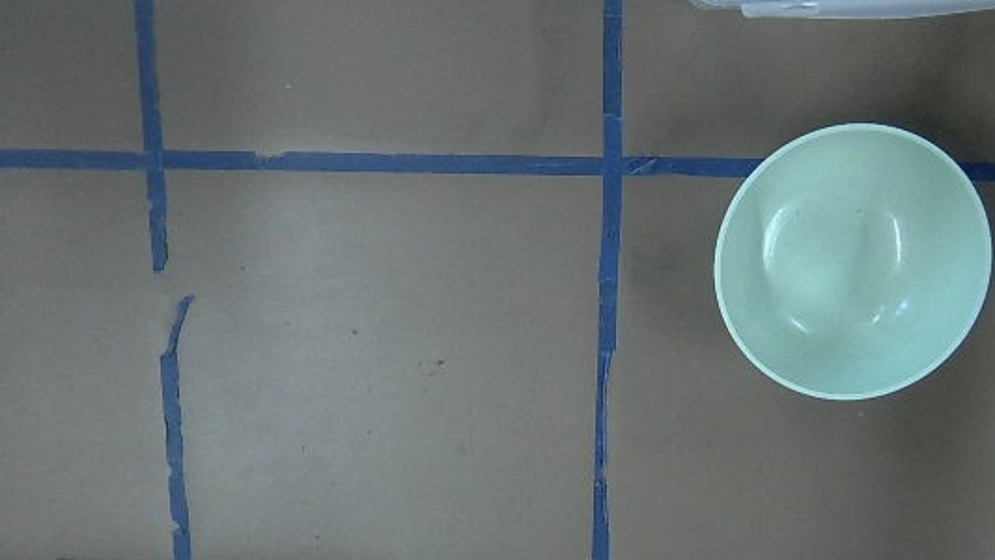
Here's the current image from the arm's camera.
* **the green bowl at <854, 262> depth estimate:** 19 in
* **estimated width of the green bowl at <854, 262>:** 5 in
